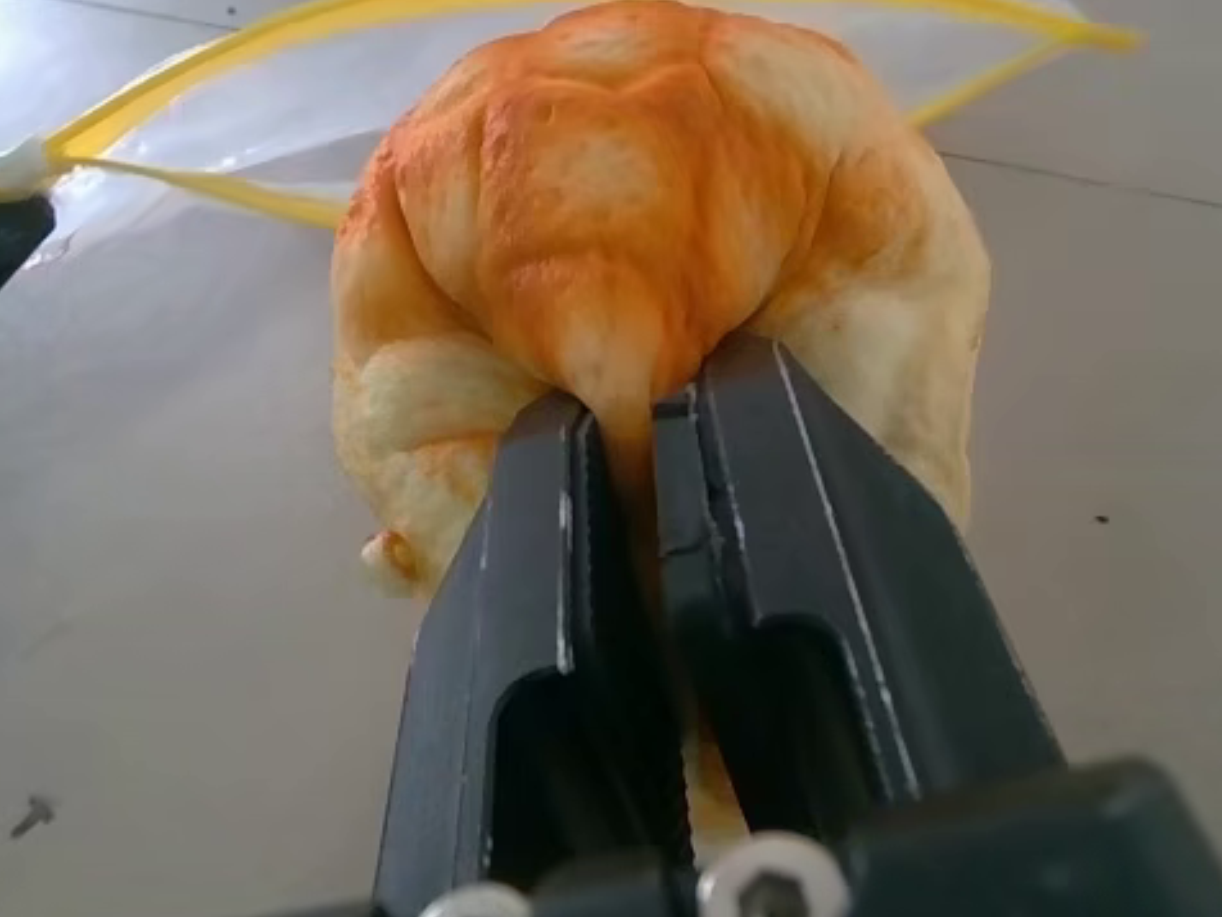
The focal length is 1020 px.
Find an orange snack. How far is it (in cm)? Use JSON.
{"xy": [640, 245], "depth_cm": 8.8}
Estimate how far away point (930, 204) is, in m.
0.102
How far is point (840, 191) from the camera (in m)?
0.099
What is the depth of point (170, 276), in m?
0.220
